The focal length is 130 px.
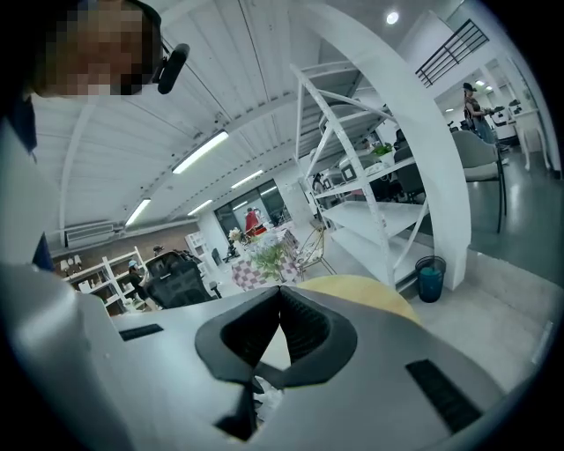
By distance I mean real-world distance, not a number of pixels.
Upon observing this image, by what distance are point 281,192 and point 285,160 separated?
3.987 feet

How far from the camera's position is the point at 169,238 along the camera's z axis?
389.0 cm

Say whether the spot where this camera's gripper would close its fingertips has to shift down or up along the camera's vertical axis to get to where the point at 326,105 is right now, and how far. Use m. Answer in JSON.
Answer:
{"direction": "up", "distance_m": 0.788}

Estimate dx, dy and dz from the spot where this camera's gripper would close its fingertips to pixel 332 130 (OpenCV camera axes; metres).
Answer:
(0.349, -0.671, 0.654)

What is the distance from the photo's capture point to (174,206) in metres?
4.015

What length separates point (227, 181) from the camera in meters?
4.271

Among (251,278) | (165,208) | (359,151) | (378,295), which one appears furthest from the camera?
(165,208)

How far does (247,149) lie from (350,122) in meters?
3.031

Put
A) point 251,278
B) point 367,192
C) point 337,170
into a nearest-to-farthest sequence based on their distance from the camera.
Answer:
point 367,192
point 251,278
point 337,170

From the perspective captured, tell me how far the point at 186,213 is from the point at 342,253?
497.7 cm

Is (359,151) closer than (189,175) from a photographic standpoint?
Yes

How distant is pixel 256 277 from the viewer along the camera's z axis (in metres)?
1.401

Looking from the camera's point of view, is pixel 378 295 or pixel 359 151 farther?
pixel 359 151

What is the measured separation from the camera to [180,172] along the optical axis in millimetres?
2000

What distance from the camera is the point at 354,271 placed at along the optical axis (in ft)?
5.227

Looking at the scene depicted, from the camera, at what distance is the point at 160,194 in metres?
2.774

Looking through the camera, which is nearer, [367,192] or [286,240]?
[367,192]

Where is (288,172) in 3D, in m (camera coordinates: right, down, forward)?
(0.258, -1.933, 4.924)

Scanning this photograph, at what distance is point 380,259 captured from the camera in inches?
48.23

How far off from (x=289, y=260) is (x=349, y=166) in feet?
3.515

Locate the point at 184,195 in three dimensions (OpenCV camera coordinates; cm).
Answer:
(-317.3, -86.4, 374.0)

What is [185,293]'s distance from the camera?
948 millimetres

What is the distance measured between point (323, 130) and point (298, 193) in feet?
12.984

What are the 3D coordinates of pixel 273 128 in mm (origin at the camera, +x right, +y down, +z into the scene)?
(-196, -2240, 2770)

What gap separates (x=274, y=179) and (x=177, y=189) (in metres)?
3.314

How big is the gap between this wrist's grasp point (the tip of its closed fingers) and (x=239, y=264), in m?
1.443

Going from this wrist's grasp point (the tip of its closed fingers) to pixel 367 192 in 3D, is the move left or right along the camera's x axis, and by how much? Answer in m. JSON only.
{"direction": "right", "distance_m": 0.528}
